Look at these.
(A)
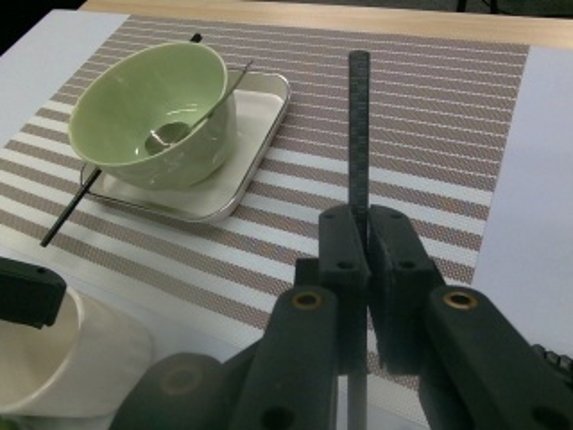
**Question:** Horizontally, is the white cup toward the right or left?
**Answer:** Left.

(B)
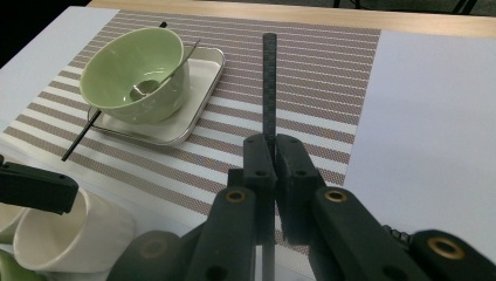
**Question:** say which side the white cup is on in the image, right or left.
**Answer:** Left.

